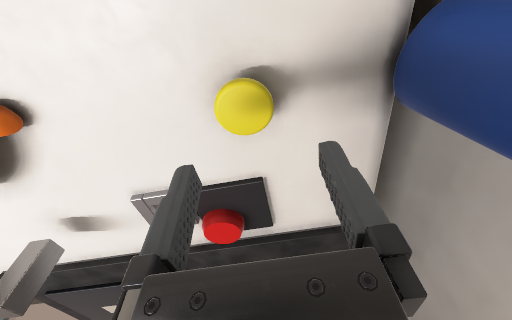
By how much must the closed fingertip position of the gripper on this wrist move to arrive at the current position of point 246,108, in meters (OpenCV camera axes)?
(-0.009, -0.046, 0.067)

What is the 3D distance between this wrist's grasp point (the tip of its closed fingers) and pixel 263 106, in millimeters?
82

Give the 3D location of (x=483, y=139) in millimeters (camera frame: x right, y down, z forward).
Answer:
(158, -14, 160)

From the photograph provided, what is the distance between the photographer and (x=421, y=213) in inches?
16.95

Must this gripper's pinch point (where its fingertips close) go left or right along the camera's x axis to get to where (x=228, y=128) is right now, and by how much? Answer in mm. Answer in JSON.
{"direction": "left", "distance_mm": 25}

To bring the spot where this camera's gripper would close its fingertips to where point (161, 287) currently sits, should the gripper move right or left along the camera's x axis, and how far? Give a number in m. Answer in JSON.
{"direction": "left", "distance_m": 0.028}

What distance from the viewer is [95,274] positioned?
0.408 m

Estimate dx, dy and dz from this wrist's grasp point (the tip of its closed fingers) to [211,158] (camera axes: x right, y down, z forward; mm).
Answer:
(-53, -4, 142)

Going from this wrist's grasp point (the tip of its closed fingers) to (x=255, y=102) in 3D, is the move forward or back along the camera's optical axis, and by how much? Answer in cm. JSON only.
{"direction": "forward", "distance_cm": 6.3}

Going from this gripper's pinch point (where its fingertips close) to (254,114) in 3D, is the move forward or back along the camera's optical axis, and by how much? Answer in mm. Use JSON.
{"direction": "forward", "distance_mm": 71}

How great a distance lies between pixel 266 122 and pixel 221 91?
4.7 cm

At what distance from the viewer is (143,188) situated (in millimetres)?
299

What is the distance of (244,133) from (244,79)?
0.158 feet

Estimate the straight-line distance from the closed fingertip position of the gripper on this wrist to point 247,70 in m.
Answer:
0.115

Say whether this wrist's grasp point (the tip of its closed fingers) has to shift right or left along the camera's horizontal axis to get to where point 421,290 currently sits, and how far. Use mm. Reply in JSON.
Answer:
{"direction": "right", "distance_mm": 45}

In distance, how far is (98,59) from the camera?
0.198 m

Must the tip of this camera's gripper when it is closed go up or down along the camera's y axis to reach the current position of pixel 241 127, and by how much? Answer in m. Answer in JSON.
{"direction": "up", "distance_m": 0.032}

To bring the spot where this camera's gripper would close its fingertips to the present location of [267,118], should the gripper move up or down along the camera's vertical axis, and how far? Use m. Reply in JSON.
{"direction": "up", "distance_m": 0.039}

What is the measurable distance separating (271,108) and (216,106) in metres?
0.047

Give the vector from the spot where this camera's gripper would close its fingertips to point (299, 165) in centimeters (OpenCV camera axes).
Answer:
(5.3, 0.4, 15.4)
